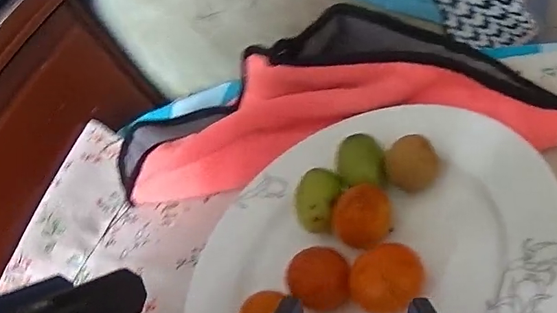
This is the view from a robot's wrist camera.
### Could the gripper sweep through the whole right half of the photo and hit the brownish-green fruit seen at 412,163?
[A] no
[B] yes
B

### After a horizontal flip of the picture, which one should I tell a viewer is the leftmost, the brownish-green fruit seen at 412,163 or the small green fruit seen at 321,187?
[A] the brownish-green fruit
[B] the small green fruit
A

